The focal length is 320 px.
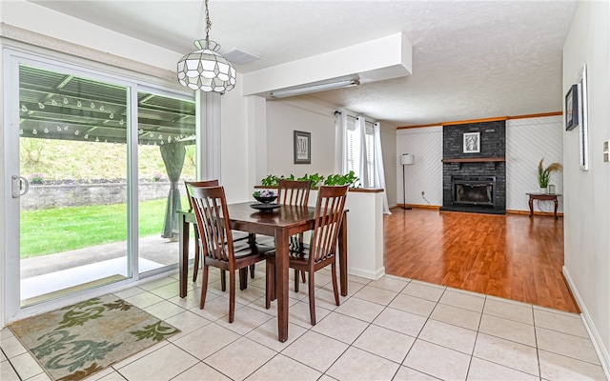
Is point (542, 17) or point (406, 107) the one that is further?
point (406, 107)

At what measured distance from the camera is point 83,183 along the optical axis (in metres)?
2.85

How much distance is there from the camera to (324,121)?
609 centimetres

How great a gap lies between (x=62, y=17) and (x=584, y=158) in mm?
4159

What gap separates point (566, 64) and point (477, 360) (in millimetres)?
2932

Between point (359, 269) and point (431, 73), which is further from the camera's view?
point (431, 73)

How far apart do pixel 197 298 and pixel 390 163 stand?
285 inches

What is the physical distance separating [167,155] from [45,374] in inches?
86.9

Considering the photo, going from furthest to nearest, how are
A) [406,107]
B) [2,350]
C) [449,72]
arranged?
[406,107] > [449,72] > [2,350]

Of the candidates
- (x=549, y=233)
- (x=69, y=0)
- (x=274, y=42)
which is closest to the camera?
(x=69, y=0)

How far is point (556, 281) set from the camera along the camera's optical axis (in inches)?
122

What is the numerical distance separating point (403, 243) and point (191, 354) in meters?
3.59

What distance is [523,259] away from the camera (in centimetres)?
388

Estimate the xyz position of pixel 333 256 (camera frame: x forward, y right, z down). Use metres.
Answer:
(2.58, 0.23, 0.54)

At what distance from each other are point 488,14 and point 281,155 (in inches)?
125

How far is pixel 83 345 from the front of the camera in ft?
6.74

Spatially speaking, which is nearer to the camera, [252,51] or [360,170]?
[252,51]

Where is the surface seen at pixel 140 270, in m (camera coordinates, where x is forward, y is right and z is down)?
(3.24, -1.68, 0.82)

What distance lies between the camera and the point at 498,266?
362 centimetres

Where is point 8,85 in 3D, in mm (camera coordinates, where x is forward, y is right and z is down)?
(2326, -2181, -774)

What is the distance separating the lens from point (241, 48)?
333 centimetres

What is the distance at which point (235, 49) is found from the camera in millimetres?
3314

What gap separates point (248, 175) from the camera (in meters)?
4.25
